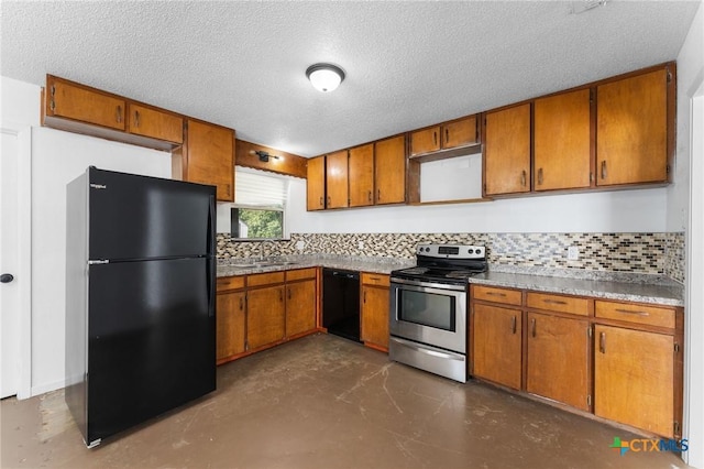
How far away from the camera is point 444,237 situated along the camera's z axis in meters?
3.50

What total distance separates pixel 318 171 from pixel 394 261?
1.77 metres

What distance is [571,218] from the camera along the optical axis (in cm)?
268

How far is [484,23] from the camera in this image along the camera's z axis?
5.55ft

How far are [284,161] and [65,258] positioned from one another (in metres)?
2.61

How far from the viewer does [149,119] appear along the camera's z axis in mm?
2742

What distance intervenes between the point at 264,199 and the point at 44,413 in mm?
2936

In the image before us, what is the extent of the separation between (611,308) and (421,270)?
5.30 ft

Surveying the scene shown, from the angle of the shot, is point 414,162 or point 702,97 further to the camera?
point 414,162

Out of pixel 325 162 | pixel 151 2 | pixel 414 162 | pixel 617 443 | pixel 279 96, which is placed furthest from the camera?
pixel 325 162

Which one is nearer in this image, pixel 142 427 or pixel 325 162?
pixel 142 427

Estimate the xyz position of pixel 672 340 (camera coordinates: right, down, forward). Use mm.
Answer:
(1963, 650, 1817)

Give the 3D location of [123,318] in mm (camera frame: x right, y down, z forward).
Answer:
(-1485, 547, 1931)

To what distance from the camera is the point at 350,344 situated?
3.63m

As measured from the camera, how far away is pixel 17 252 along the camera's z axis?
7.88 ft

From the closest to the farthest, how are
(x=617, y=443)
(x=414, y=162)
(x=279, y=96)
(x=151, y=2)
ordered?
(x=151, y=2) < (x=617, y=443) < (x=279, y=96) < (x=414, y=162)

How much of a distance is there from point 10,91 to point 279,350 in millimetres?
3250

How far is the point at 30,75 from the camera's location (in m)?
2.26

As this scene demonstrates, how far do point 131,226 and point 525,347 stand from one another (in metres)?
3.03

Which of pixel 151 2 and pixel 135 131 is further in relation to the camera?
pixel 135 131

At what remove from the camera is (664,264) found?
2.27 metres

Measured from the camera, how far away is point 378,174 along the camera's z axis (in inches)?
149

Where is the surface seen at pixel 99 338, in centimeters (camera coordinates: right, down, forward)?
(-157, 65, 185)
